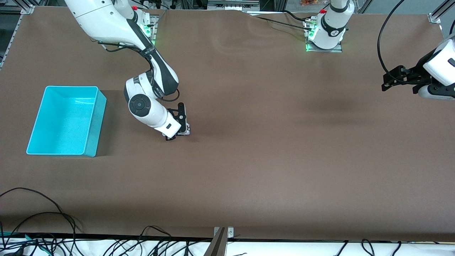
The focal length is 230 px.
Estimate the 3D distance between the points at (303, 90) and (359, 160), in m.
0.414
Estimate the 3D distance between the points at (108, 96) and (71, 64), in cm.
29.2
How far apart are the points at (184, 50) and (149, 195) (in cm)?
75.8
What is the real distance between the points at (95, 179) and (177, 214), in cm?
40.0
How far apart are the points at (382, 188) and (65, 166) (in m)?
1.413
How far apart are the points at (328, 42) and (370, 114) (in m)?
0.420
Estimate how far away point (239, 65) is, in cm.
121.0
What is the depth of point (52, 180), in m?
1.029
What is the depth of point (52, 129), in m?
1.101
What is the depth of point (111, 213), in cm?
98.3
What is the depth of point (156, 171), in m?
1.038
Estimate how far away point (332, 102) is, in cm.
114.9
